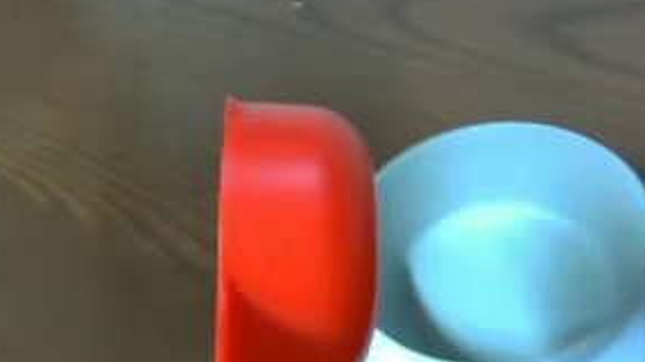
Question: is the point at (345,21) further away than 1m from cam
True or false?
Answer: False.

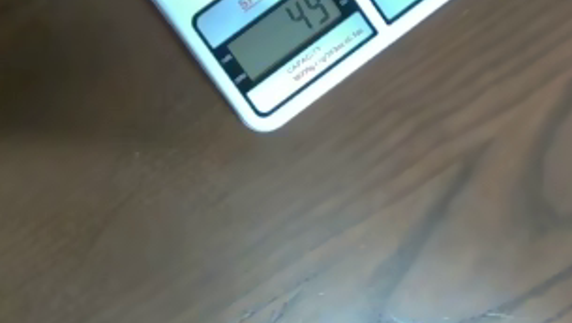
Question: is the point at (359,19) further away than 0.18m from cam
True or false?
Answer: True.

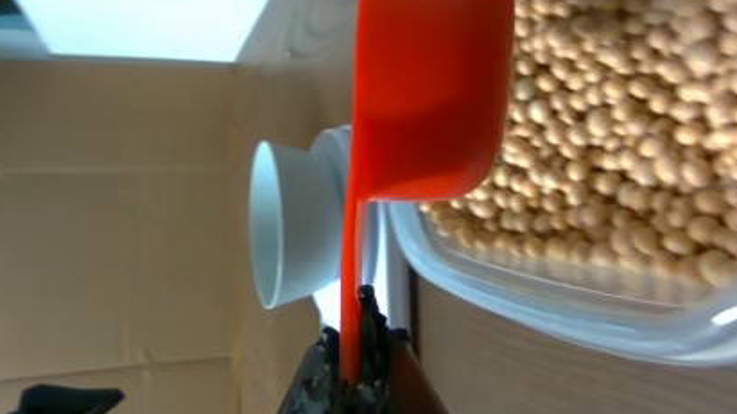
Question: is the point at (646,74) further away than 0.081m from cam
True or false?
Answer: True.

